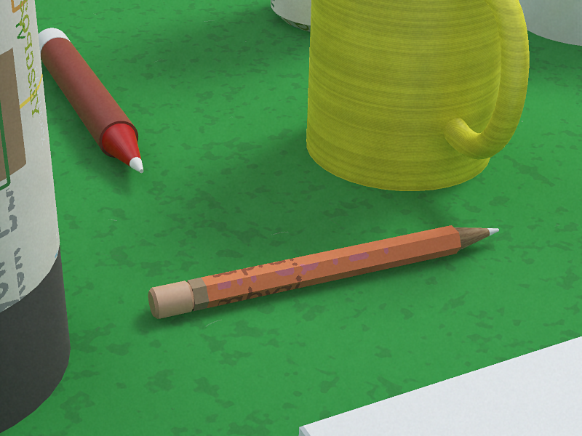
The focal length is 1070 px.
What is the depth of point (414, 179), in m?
0.43
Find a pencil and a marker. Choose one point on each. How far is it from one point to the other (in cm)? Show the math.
Pencil: pixel (310, 269), depth ≈ 36.7 cm
Marker: pixel (90, 99), depth ≈ 46.1 cm
Difference in the image plane ≈ 11.6 cm
Depth difference = 46.1 - 36.7 = 9.4 cm
Total distance = √(difference in the image plane² + depth difference²) = √(11.6² + 9.4²) = 14.9 cm
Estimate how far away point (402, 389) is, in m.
0.33
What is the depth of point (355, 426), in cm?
27.0
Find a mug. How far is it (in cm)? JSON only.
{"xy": [414, 89], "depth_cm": 40.8}
